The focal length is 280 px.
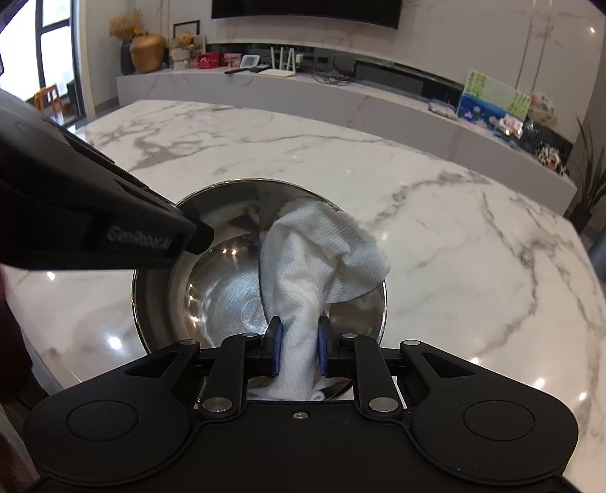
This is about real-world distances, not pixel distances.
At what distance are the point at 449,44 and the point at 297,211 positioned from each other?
1589 mm

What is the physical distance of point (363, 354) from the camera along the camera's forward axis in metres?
0.09

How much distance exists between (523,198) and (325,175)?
15.91 inches

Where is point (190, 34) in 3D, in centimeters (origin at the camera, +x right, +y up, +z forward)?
(-81.9, 163.7, 150.8)

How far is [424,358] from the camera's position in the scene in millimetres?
78

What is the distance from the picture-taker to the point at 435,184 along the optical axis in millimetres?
385

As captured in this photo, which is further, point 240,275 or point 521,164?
point 521,164

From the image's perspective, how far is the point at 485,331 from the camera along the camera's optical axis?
0.21 meters

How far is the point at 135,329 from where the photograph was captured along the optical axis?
0.608 feet

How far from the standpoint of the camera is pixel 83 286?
20.4cm

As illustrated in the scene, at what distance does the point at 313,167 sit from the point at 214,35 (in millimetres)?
1907

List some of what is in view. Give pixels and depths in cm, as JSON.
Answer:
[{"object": "shiny steel bowl", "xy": [224, 292], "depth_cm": 15.3}, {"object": "white marble table", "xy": [436, 228], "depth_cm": 30.7}, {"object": "long low marble shelf", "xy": [341, 95], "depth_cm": 126.0}, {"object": "white cloth", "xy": [322, 258], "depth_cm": 14.3}]

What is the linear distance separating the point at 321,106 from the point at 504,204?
1199 mm

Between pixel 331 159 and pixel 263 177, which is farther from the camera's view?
pixel 331 159

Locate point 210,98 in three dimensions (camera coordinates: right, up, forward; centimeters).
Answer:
(-57.3, 99.4, 153.9)

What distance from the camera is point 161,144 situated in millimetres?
410

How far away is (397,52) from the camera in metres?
1.18

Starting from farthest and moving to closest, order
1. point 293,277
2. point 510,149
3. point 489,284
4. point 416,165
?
point 510,149 > point 416,165 > point 489,284 > point 293,277
